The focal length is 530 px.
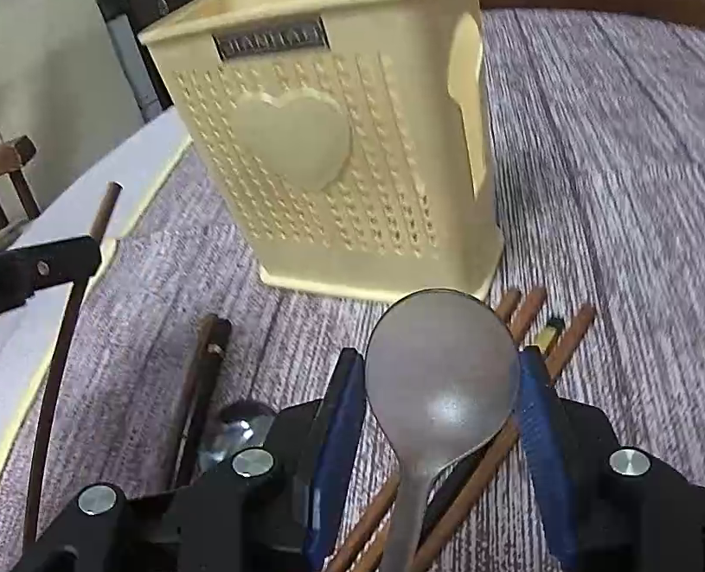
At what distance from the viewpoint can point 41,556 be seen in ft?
0.205

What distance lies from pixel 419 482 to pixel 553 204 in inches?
8.56

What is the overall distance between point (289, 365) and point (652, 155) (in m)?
0.250

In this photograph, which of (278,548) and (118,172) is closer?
(278,548)

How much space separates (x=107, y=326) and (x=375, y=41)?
25.4cm

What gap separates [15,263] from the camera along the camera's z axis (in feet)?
0.522

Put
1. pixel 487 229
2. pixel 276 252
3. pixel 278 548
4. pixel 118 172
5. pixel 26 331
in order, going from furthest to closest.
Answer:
1. pixel 118 172
2. pixel 26 331
3. pixel 276 252
4. pixel 487 229
5. pixel 278 548

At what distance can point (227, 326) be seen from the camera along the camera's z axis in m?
0.286

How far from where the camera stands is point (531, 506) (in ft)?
0.574

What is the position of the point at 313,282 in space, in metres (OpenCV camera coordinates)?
(-0.021, -0.002, 0.290)

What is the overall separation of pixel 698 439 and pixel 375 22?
0.634 ft

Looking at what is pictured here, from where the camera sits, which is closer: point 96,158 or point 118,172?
point 118,172

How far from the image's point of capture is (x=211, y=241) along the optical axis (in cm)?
35.3

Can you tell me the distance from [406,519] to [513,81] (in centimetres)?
38.7

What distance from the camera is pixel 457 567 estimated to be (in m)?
0.168

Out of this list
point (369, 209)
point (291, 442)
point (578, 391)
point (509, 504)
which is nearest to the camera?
point (291, 442)

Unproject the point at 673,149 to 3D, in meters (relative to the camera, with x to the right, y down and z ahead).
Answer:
(0.207, -0.087, 0.292)

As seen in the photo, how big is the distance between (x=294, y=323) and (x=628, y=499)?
0.222m

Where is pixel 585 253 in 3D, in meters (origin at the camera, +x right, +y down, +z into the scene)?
(0.118, -0.015, 0.253)

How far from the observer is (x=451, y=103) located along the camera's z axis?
7.10 inches

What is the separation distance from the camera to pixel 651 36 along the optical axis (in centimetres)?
42.0

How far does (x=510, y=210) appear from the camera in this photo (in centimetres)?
29.3
